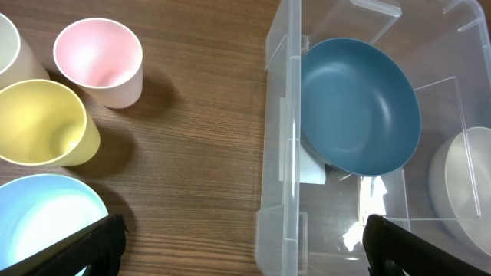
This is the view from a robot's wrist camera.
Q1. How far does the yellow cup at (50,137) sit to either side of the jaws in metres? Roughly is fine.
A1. left: 0.22

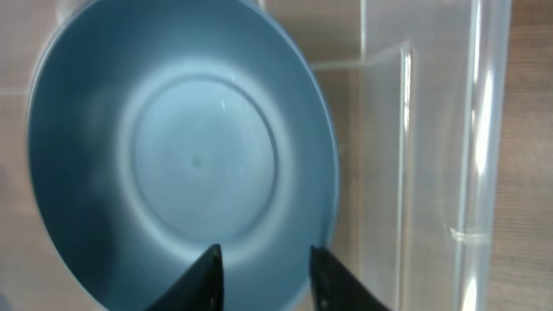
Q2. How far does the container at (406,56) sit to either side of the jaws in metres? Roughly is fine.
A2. right: 0.09

